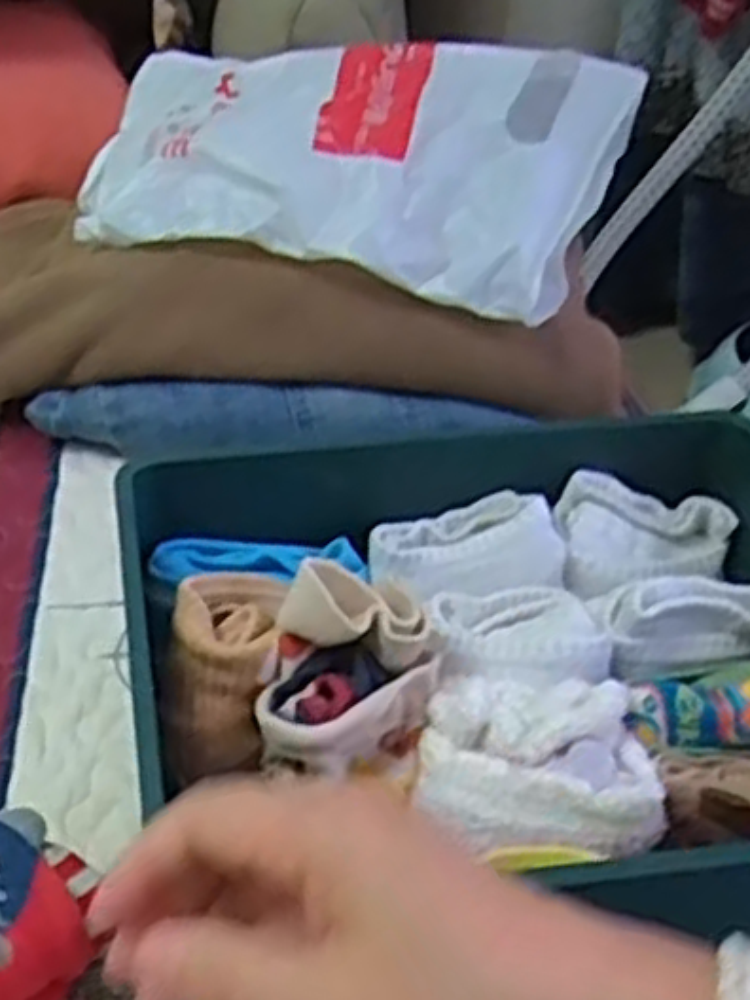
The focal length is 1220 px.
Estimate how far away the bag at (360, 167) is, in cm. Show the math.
Edge pixels: (124, 106), (604, 200)
True size ≈ 28.8 cm
Size in the image = √((604 - 124)² + (200 - 106)²) = 489 px
Distance from the camera = focal length · true size / size in the image = 1220 · 28.8 / 489 = 71.9 cm
